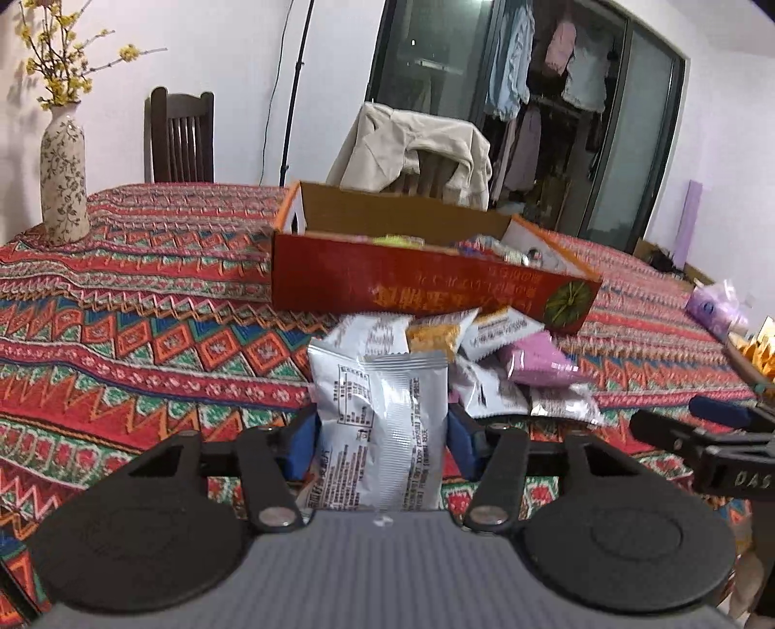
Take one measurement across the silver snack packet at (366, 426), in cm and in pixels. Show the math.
Real span ≈ 4.5 cm
Opposite edges: (320, 424), (446, 431)
Span in pixels = √((446 − 320)² + (431 − 424)²) = 126 px
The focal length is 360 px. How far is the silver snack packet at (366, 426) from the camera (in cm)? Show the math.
Depth = focal length × real span ÷ span in pixels = 360 × 4.5 ÷ 126 = 12.9 cm
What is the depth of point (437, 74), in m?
1.776
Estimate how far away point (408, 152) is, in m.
1.182
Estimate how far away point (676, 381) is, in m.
0.321
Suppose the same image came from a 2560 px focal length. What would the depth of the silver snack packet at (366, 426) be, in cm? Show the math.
Depth = focal length × real span ÷ span in pixels = 2560 × 4.5 ÷ 126 = 91.4 cm
